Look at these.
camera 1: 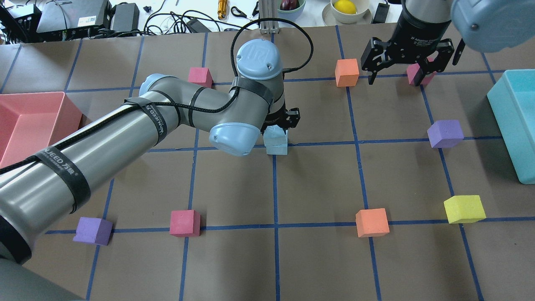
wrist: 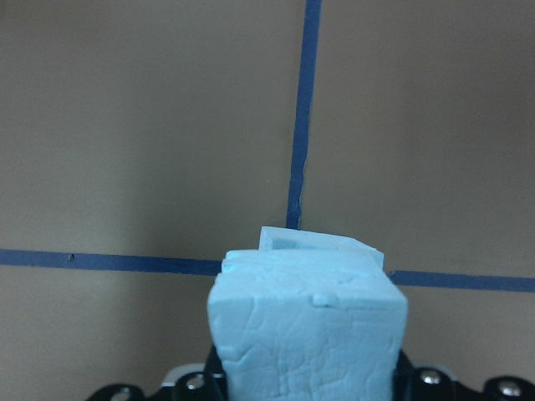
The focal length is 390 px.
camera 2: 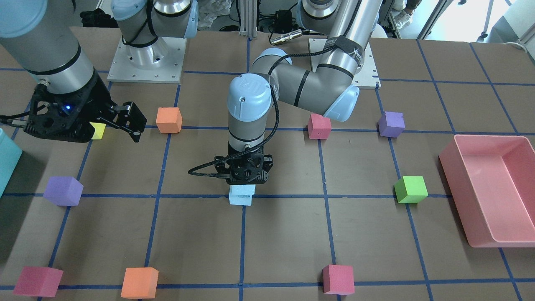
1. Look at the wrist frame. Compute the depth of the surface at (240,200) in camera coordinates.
Looks like 25.0 centimeters.
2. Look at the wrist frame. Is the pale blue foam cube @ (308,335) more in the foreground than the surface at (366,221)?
Yes.
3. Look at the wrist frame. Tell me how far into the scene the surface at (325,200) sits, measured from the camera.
About 25.3 centimeters from the camera.
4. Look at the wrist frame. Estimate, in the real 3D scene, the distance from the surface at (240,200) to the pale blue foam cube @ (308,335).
It comes to 14.0 centimeters.
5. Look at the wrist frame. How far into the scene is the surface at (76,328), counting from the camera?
The camera is 24.8 centimeters from the surface at (76,328).
